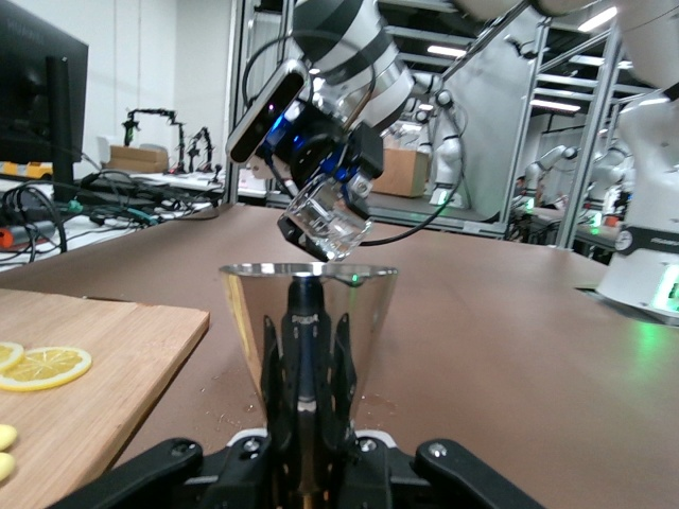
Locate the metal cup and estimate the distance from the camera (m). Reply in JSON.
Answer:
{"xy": [309, 334], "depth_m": 0.098}

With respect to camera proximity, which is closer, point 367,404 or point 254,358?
point 254,358

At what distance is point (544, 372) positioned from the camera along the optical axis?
443 millimetres

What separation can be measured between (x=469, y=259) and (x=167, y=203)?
0.855 meters

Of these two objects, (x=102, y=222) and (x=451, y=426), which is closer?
(x=451, y=426)

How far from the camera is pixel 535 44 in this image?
6.030 feet

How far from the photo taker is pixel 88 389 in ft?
0.924

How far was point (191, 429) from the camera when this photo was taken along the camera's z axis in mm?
282

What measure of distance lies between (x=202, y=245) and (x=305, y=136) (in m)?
0.497

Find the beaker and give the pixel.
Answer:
[327, 220]

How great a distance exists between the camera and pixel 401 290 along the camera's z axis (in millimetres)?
680

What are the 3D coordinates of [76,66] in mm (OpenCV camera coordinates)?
(-663, -480, 1015)

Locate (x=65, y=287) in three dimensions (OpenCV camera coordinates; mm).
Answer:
(-338, 35, 496)

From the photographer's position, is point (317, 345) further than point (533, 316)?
No

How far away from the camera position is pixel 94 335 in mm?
358

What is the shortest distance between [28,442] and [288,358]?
0.222 metres

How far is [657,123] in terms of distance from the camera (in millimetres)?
693

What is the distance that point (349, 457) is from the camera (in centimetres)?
11.1

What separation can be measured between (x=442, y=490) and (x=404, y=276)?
2.218 ft
